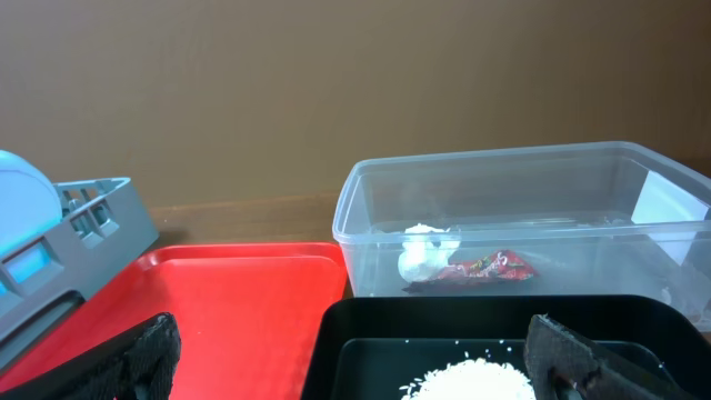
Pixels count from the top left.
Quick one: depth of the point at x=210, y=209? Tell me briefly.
Close to 0.638 m.

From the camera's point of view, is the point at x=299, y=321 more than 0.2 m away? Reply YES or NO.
YES

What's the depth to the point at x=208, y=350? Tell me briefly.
Somewhere near 0.337 m.

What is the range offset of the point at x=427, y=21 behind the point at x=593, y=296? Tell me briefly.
About 0.234 m further away.

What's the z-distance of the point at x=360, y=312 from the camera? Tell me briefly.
Estimated at 0.322 m.

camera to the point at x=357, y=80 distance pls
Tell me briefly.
About 0.558 m from the camera.

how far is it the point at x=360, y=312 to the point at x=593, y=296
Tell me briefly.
approx 0.189 m

